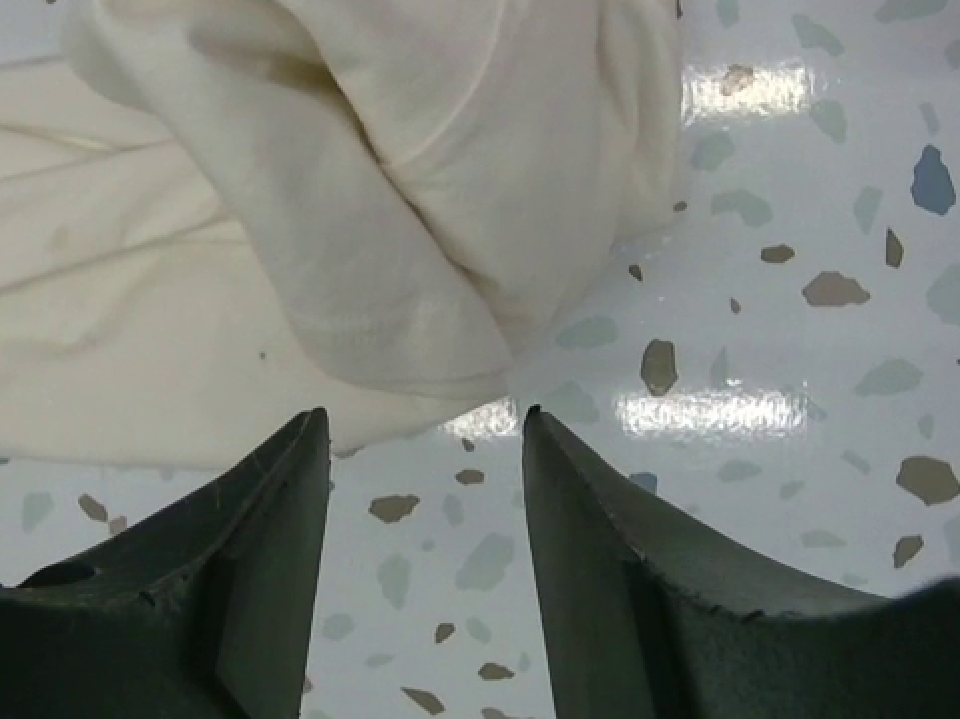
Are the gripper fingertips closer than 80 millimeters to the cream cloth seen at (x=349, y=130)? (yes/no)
yes
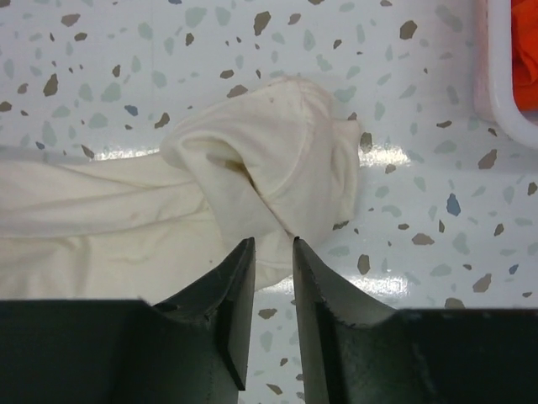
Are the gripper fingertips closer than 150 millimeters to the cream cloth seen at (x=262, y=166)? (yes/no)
yes
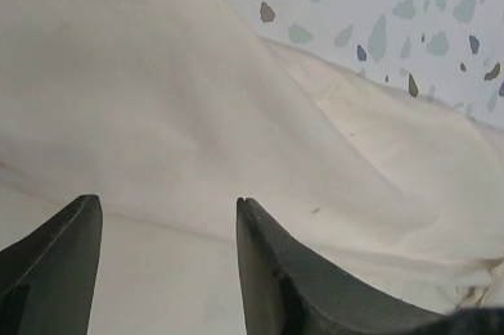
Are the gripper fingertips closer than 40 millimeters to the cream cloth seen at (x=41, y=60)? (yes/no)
no
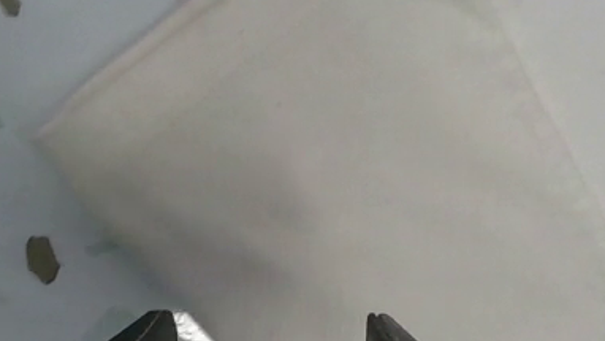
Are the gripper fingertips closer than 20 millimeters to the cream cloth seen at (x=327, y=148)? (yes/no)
no
